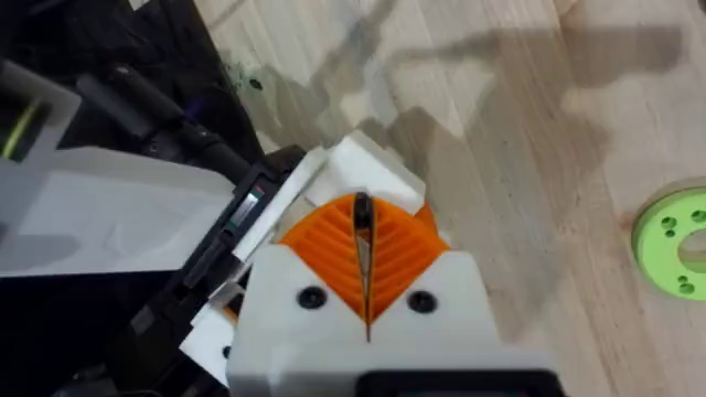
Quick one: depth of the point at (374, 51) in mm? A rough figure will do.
353 millimetres
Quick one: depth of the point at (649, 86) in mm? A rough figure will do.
300 millimetres
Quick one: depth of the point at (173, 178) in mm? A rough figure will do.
179 millimetres
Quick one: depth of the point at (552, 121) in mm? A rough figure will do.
327 millimetres
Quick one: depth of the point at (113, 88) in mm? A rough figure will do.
218 millimetres
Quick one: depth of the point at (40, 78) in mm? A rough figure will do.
116 millimetres
